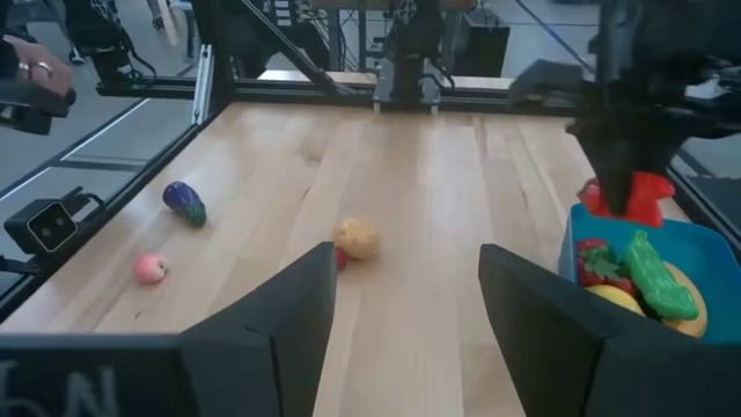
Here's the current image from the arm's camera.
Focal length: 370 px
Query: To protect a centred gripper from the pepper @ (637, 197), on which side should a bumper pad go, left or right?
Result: right
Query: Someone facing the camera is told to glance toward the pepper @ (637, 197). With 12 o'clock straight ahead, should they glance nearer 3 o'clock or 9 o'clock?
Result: 9 o'clock
